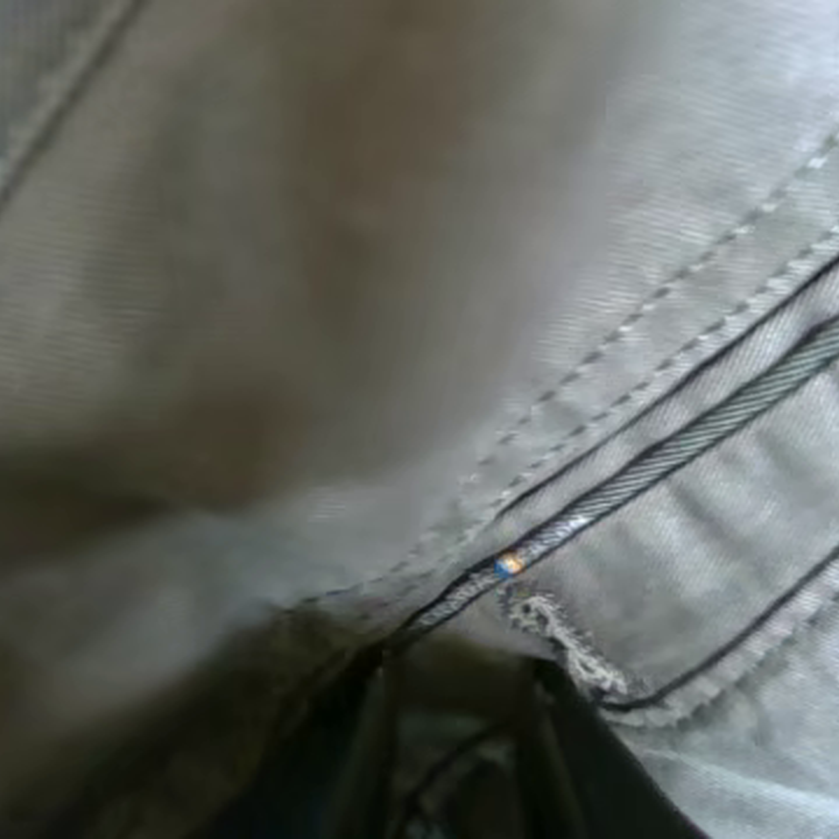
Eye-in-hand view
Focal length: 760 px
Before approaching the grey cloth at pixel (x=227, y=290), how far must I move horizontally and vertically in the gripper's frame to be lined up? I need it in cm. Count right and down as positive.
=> [-3, -5]
